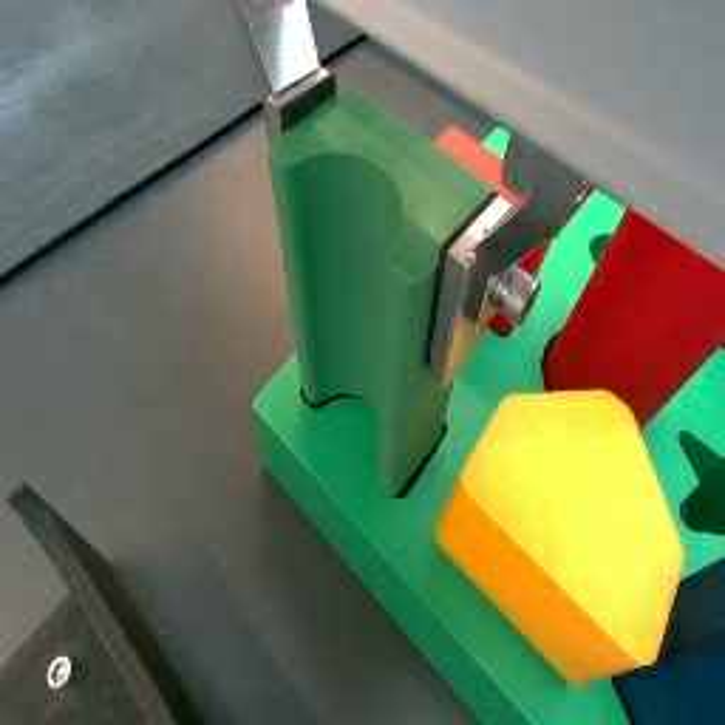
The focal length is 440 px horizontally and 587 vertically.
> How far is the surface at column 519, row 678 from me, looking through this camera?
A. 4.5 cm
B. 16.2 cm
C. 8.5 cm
B. 16.2 cm
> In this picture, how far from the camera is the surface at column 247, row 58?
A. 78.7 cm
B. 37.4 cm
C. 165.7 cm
B. 37.4 cm
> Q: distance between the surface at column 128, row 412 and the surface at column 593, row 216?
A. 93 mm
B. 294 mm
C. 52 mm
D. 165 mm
B. 294 mm
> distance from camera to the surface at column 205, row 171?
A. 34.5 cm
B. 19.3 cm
A. 34.5 cm
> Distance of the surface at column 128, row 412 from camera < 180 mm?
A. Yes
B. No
B. No
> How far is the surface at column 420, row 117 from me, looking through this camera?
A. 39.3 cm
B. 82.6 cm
A. 39.3 cm
